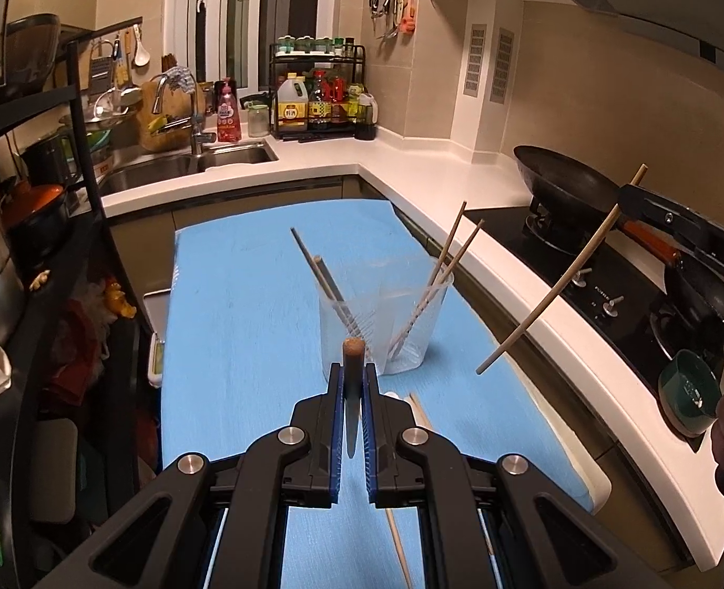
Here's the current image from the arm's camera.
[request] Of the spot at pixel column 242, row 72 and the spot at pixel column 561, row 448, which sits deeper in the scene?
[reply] spot at pixel column 242, row 72
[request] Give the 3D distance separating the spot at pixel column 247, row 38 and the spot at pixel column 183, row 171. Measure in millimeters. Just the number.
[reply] 694
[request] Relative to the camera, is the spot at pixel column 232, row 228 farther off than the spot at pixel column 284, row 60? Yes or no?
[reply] No
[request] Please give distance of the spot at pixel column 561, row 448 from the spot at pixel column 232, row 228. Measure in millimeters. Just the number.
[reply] 766
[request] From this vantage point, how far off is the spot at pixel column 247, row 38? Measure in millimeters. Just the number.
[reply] 1041
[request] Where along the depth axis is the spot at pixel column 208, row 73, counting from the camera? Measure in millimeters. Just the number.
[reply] 1081
